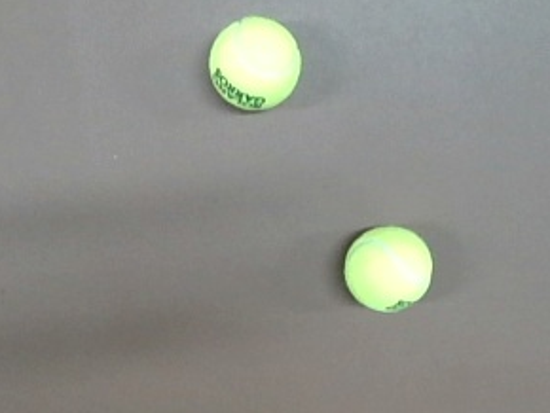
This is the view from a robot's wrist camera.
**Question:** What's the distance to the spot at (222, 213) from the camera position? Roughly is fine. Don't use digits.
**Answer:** Sixty-one centimetres.

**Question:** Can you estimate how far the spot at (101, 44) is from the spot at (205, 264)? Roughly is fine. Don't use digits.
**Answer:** Twenty centimetres.

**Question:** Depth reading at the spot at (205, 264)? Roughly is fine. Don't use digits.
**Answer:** Sixty-one centimetres.

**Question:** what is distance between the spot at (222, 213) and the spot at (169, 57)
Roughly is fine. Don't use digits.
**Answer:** Thirteen centimetres.

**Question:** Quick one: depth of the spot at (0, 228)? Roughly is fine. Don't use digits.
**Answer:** Sixty-one centimetres.

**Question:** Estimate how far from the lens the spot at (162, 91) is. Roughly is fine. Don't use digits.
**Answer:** Fifty-nine centimetres.

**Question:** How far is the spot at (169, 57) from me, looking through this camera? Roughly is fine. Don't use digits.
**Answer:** Fifty-nine centimetres.

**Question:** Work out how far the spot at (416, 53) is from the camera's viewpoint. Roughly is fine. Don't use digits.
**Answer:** Fifty-nine centimetres.

